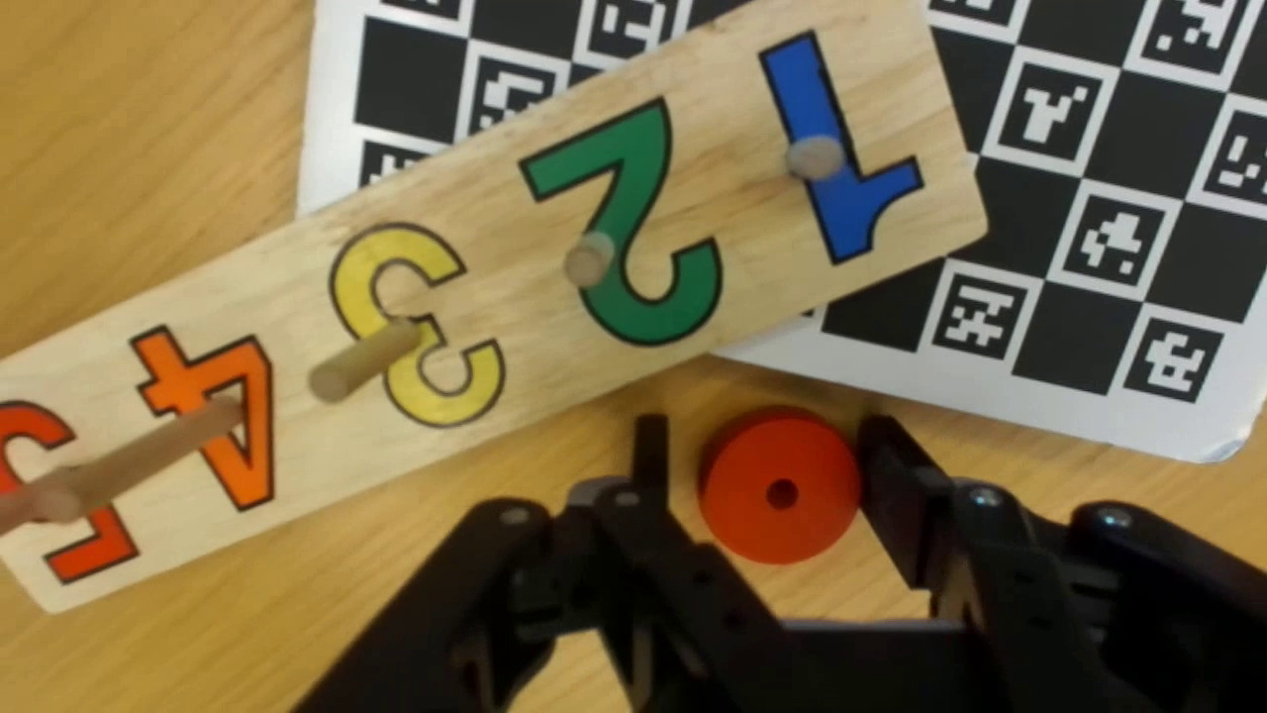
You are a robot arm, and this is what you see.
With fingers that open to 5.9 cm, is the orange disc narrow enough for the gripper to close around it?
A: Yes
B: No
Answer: A
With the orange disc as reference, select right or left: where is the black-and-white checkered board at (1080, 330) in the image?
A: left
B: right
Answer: B
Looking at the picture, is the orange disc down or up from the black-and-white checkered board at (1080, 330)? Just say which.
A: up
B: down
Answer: B
